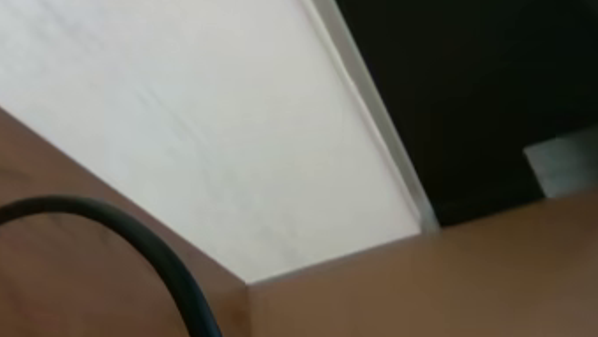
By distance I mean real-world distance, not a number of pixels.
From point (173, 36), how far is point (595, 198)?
751mm

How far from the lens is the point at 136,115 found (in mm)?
675

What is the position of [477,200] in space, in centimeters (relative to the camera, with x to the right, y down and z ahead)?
(31.2, 5.7, 107.1)

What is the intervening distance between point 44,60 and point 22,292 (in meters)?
0.244

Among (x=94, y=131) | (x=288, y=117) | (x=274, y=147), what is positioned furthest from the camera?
(x=274, y=147)

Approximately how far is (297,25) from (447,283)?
23.11 inches

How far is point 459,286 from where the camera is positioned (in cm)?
100.0

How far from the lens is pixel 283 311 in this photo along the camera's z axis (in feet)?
3.605

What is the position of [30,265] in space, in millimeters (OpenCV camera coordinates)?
(-289, 105, 584)

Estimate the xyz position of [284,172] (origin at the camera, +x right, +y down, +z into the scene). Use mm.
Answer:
(-23, 5, 837)

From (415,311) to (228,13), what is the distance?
25.47 inches

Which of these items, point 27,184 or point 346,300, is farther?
point 346,300

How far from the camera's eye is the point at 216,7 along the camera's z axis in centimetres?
56.5

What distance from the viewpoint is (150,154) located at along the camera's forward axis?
744mm

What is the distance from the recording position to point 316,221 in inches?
38.61

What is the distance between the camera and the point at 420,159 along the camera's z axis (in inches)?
39.33

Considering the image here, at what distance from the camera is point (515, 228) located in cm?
101.5

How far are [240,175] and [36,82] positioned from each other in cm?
32.0

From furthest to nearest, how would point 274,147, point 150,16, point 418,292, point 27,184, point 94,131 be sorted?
point 418,292
point 274,147
point 94,131
point 27,184
point 150,16

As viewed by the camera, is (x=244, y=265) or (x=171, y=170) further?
(x=244, y=265)

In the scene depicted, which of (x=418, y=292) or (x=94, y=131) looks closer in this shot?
(x=94, y=131)

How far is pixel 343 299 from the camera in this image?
1067 mm

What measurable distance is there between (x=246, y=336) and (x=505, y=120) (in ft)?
1.915
